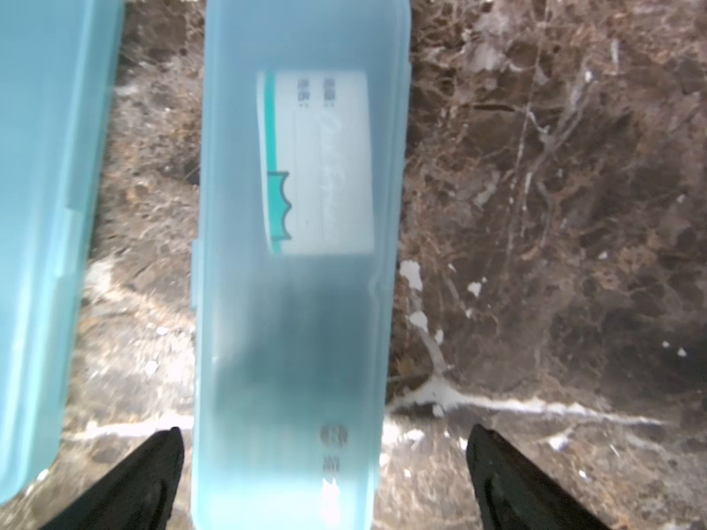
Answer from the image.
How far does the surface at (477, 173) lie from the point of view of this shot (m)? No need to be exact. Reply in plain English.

The estimated depth of the surface at (477, 173) from the camera is 0.13 m.

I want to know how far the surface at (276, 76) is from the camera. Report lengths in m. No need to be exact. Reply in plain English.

The depth of the surface at (276, 76) is 0.10 m.

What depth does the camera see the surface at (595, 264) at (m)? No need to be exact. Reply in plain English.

In camera coordinates, the surface at (595, 264) has a depth of 0.14 m.

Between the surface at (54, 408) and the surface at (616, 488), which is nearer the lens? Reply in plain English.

Between the surface at (616, 488) and the surface at (54, 408), the one that comes first in depth is the surface at (54, 408).

